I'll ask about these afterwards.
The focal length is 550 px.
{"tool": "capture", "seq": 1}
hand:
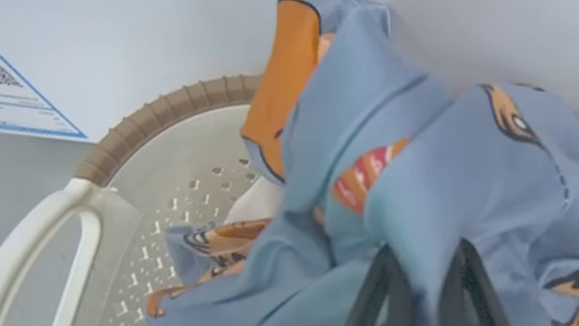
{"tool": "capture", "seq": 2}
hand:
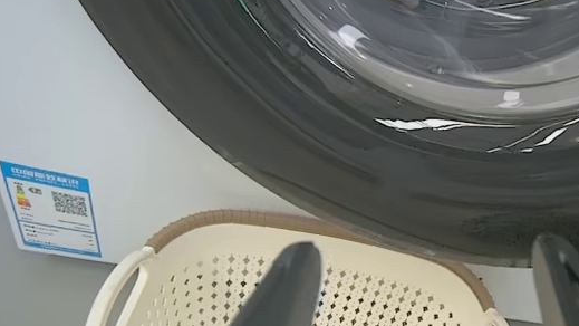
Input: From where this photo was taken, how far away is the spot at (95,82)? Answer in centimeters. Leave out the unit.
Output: 41.2
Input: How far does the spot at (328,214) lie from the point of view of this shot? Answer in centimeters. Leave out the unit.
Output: 37.0
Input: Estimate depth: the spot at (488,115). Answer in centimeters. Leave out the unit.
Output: 32.5
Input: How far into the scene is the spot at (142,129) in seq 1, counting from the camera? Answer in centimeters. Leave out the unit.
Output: 22.7
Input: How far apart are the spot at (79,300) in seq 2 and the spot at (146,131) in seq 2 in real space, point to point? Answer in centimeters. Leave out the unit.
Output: 20.5
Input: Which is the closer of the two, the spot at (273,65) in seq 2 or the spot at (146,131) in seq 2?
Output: spot at (273,65) in seq 2
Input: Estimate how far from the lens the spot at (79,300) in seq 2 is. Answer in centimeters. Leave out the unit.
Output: 55.2
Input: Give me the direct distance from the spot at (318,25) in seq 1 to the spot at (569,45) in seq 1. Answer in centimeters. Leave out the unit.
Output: 10.3
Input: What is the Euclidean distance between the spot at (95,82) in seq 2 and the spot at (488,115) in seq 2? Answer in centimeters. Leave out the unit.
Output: 26.6
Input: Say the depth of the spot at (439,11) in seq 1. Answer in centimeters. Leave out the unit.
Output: 18.2
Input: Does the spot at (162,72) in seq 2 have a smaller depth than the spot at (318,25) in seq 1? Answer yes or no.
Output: No.
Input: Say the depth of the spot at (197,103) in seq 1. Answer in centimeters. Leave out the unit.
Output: 23.0
